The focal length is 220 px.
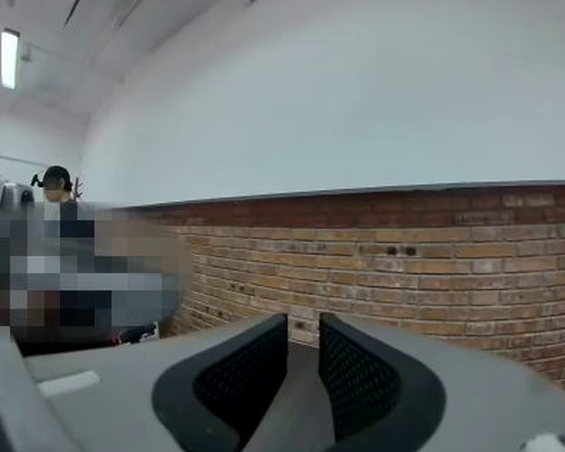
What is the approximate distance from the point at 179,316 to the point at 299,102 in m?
1.562

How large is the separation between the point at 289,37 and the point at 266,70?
8.21 inches

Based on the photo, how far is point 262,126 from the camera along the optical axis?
91.4 cm

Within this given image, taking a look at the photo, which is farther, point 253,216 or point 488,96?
point 253,216

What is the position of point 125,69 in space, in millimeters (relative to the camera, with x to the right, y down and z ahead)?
(-1911, -1787, 1901)

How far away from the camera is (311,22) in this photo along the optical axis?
784 millimetres

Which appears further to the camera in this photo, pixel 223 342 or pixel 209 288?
pixel 209 288

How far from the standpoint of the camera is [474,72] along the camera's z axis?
0.464 m

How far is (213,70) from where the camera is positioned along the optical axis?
1.121 meters

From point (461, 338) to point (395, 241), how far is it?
0.461 m

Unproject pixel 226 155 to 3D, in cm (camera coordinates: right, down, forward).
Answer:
(-28.0, -34.6, 102.6)

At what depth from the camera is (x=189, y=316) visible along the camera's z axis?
1388 millimetres

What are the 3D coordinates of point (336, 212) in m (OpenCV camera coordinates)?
(0.222, -0.055, 0.863)

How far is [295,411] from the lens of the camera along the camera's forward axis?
526 millimetres

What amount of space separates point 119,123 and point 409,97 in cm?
271.5

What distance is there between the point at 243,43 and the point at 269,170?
84.0cm

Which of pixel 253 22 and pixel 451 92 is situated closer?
pixel 451 92

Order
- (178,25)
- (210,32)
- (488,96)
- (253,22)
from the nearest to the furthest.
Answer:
1. (488,96)
2. (253,22)
3. (210,32)
4. (178,25)

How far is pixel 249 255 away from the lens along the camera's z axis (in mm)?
1099

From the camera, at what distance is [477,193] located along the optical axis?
58.3 cm

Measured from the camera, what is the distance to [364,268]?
0.807 m

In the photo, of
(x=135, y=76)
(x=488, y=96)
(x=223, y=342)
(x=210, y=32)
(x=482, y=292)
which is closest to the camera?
(x=223, y=342)

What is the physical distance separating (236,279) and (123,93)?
2608mm
